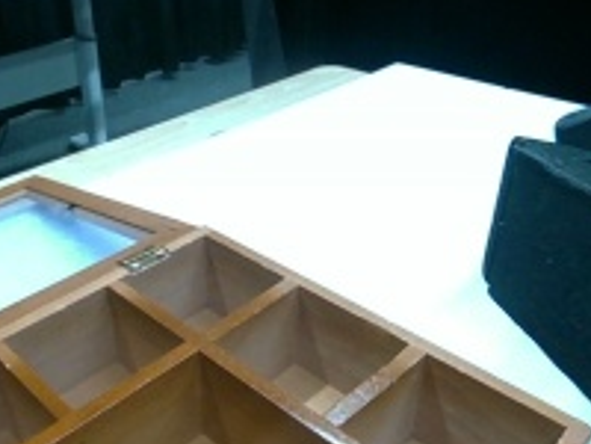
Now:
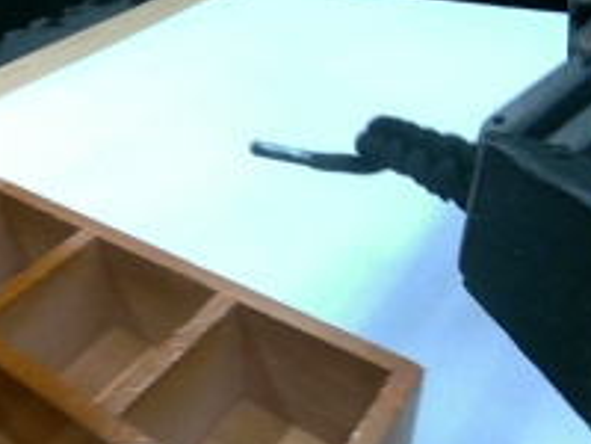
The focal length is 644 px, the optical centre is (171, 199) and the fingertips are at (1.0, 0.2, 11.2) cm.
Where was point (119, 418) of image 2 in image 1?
[338, 428]
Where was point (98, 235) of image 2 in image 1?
[300, 284]
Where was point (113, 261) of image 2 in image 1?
[310, 308]
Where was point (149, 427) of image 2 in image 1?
[359, 439]
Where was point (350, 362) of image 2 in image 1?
[526, 416]
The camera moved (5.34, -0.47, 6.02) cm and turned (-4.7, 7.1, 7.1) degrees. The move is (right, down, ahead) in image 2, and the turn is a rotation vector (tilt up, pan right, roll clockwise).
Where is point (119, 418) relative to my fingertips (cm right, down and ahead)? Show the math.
Match in image 1: (338, 428)
Lens distortion: small
Without the rotation = (338, 428) rotated by (4.7, -7.1, -7.1) degrees = (275, 349)
Shift in x = 275 - 119 = 156 px
Pixels from centre = 275 - 171 = 104 px
Depth = (focal length * move right - pixels from centre * move ahead) / shift = (644 * 5.34 - 104 * 6.02) / 156 = (3438.96 - 626.08) / 156 = 2812.88 / 156 = 18.0 cm
Right of the camera = (x - centre x) * depth / focal length = (119 - 171) * 18.0 / 644 = -1.5 cm
Down from the camera = (y - centre y) * depth / focal length = (418 - 199) * 18.0 / 644 = 6.1 cm
Offset = (right, down, depth) - fingertips = (-1.5, 6.1, 18.0) - (1.0, 0.2, 11.2) = (-2.5, 5.9, 6.8) cm
Between the fingers? no
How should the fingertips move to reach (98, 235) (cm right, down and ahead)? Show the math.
Match in image 1: (300, 284)
Lens distortion: small
Without the rotation = (300, 284) rotated by (4.7, -7.1, -7.1) degrees = (224, 218)
Shift in x = 224 - 98 = 126 px
Pixels from centre = 224 - 171 = 53 px
Depth = (focal length * move right - pixels from centre * move ahead) / shift = (644 * 5.34 - 53 * 6.02) / 126 = (3438.96 - 319.06) / 126 = 3119.9 / 126 = 24.8 cm
Right of the camera = (x - centre x) * depth / focal length = (98 - 171) * 24.8 / 644 = -2.8 cm
Down from the camera = (y - centre y) * depth / focal length = (235 - 199) * 24.8 / 644 = 1.4 cm
Offset = (right, down, depth) - fingertips = (-2.8, 1.4, 24.8) - (1.0, 0.2, 11.2) = (-3.8, 1.2, 13.6) cm
Between the fingers? no
